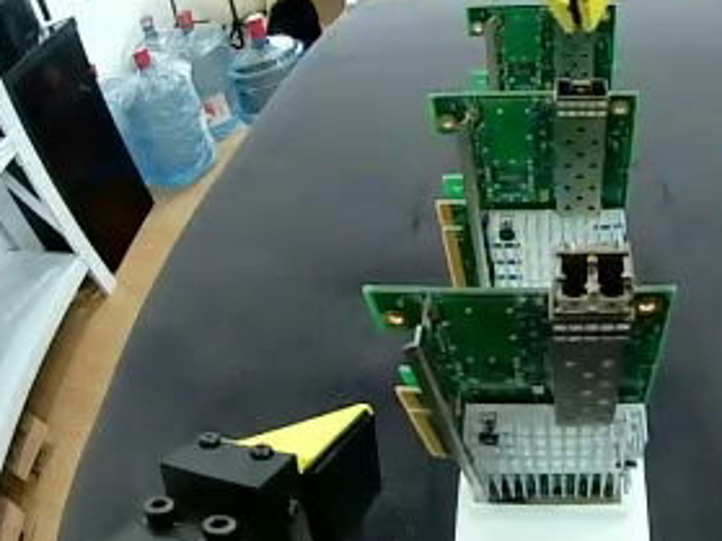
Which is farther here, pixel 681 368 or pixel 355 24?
pixel 355 24

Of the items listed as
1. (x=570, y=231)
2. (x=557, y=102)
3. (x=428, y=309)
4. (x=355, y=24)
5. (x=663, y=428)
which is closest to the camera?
(x=428, y=309)

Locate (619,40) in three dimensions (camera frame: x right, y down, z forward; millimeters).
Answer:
(240, -227, 451)

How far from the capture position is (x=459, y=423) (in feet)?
0.47

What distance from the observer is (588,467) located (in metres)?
0.15

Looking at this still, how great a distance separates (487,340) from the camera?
120 millimetres

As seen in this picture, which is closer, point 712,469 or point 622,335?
point 622,335

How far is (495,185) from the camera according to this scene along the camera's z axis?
18.0cm

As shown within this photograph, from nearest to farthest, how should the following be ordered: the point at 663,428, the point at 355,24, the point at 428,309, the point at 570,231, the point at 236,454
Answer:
the point at 236,454
the point at 428,309
the point at 570,231
the point at 663,428
the point at 355,24

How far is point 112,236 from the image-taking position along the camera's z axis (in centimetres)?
166.2

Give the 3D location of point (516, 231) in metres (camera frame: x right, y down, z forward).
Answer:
(0.055, -0.014, 0.187)

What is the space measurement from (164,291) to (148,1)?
7.681 feet

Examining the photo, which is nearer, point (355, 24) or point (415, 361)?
point (415, 361)

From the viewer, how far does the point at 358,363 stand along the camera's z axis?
11.33 inches

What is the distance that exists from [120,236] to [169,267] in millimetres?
1484

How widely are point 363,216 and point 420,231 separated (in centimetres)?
4.4

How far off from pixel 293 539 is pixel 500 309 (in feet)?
0.21

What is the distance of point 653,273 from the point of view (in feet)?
0.89

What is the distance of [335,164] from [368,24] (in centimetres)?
26.9

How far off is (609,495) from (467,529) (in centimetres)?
6.6

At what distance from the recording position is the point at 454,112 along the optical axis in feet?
0.55

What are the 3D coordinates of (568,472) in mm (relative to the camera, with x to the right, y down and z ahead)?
(61, 66, 156)

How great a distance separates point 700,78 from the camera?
381mm
